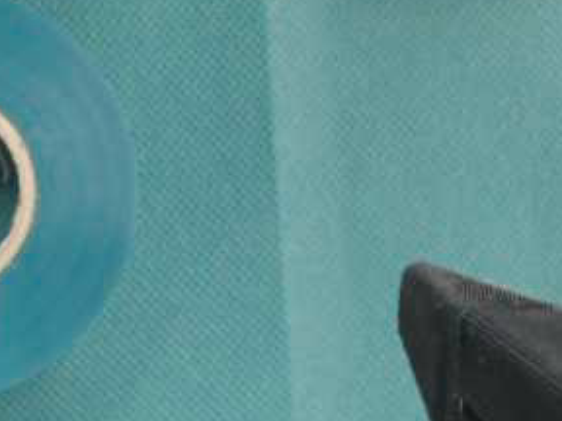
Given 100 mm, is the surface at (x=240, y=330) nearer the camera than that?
No

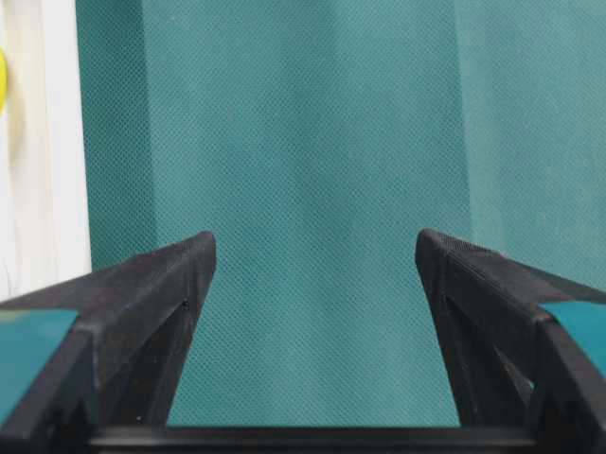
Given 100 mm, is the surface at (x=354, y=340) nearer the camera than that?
No

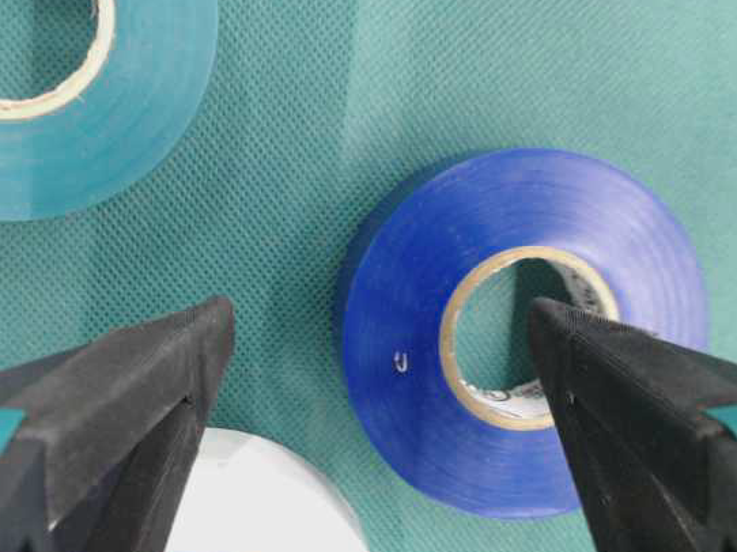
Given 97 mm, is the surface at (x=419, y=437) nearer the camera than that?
No

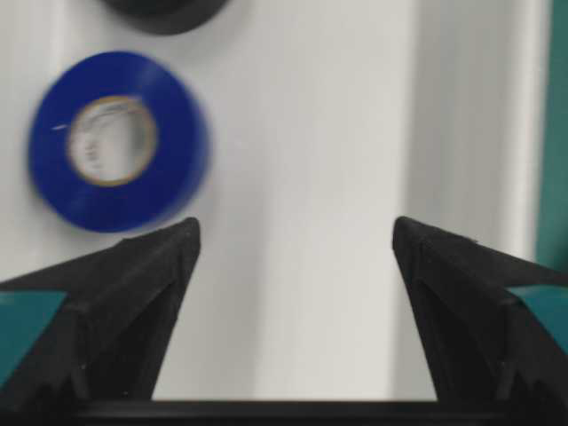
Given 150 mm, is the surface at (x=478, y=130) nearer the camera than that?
No

